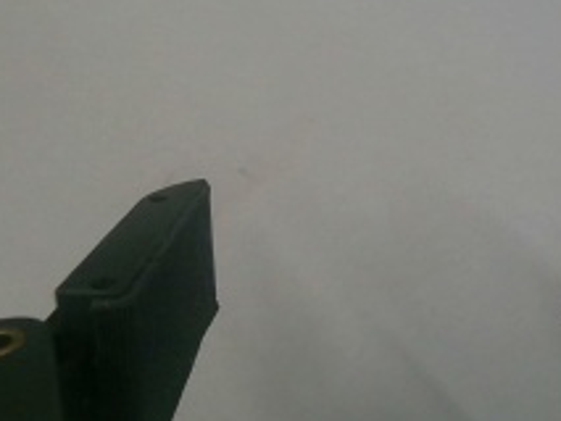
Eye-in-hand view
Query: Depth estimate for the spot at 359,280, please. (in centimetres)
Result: Approximately 15.0 centimetres.
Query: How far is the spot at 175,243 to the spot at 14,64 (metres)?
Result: Close to 0.178 metres.
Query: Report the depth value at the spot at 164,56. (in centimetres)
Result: Around 22.0 centimetres.
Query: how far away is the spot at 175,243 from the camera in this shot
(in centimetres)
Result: I'd say 8.4 centimetres.
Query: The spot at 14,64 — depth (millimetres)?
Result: 227 millimetres, roughly.
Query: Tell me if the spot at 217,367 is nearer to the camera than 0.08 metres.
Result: No
